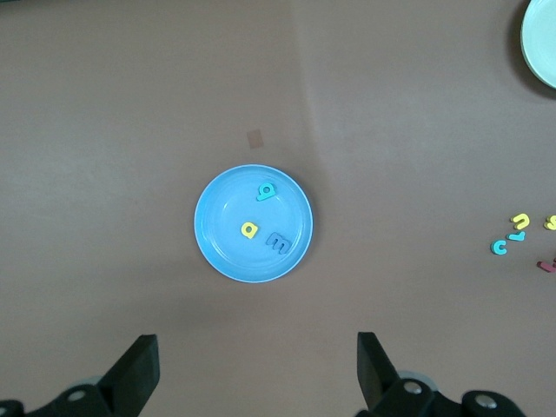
<question>What's the distance from my viewpoint to the point at column 521, row 125? In centimeters, please. Round it. Answer in a sentence.</question>
<answer>In this image, the depth of the point at column 521, row 125 is roughly 56 centimeters.</answer>
<question>Measure the point at column 165, row 309 to the blue plate at column 219, row 213, straight line. In centimeters, please. Round it. Answer in a sentence.</question>
<answer>Taking depth into account, the point at column 165, row 309 and the blue plate at column 219, row 213 are 20 centimeters apart.</answer>
<question>Quick one: depth of the blue plate at column 219, row 213? In centimeters, please. Round it. Answer in a sentence.</question>
<answer>From the lens, the blue plate at column 219, row 213 is about 57 centimeters away.</answer>
<question>In this photo, does the point at column 165, row 309 lie less than 30 centimeters from the point the shot was taken from? Yes or no?</question>
<answer>No</answer>
